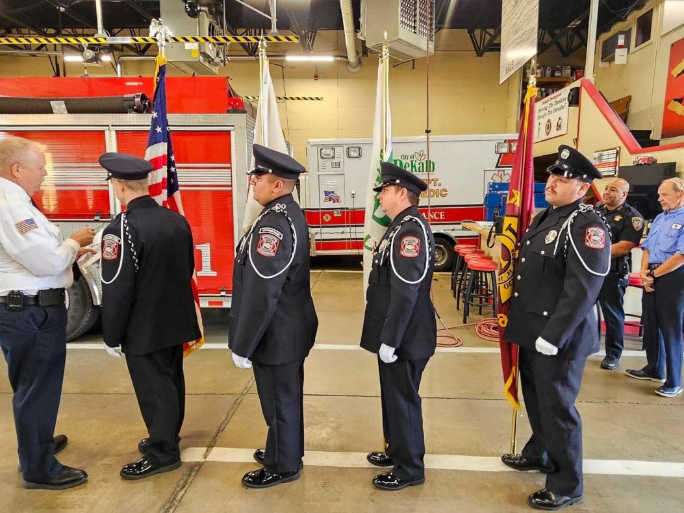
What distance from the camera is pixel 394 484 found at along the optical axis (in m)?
2.53

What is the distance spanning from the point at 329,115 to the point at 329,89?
81cm

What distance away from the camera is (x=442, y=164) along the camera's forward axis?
9.15 meters

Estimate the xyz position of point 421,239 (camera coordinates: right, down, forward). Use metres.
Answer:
(0.43, -0.09, 2.30)

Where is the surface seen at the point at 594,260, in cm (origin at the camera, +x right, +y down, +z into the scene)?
(126, 2, 217)

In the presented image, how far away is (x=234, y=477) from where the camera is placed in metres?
2.65

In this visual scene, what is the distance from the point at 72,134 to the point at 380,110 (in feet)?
11.7

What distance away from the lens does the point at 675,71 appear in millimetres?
8796

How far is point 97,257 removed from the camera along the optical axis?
10.5 feet

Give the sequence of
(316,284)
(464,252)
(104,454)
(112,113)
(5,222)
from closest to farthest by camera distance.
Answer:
(5,222), (104,454), (112,113), (464,252), (316,284)

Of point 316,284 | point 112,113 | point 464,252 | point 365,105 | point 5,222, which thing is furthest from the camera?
point 365,105

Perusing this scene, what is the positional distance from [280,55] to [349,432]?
12.3 m

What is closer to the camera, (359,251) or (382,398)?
(382,398)

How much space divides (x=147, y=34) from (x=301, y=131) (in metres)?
5.81

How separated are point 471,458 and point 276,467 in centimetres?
130

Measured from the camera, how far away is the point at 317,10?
11576mm

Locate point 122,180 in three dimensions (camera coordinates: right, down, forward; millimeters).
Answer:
(-1265, -440, 2443)

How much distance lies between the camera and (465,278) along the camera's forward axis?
24.8ft

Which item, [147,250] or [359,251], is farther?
[359,251]

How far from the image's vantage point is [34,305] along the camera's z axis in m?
2.38

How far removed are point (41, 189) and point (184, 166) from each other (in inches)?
63.6

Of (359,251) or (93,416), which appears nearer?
(93,416)

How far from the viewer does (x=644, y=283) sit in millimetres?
4012
